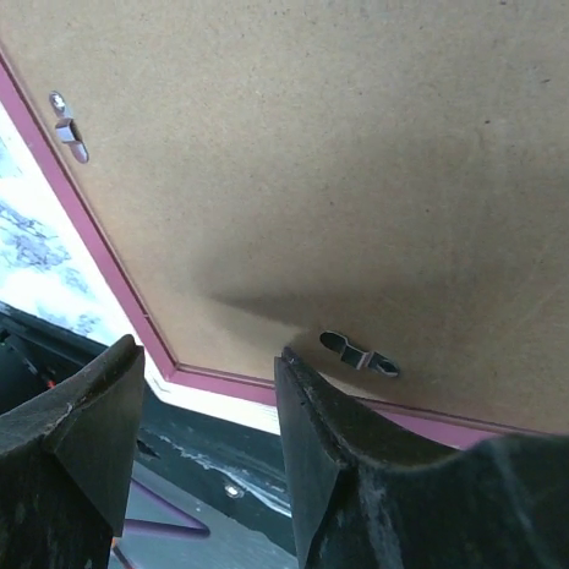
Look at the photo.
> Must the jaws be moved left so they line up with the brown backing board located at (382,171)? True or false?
false
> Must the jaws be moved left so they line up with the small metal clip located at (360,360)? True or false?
false
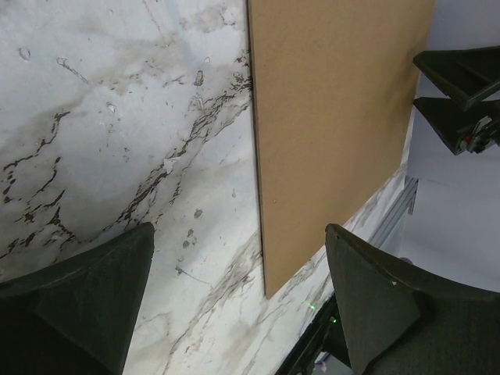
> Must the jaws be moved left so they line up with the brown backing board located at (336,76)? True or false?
false
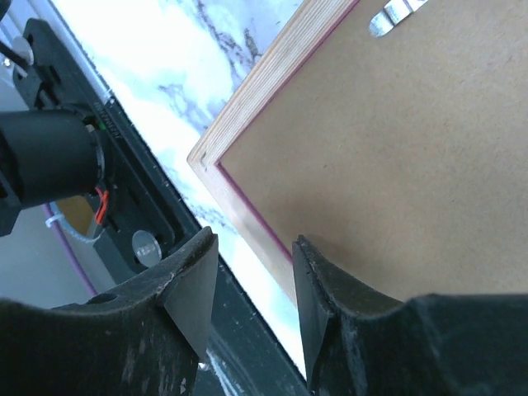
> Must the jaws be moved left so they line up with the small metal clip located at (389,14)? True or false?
false
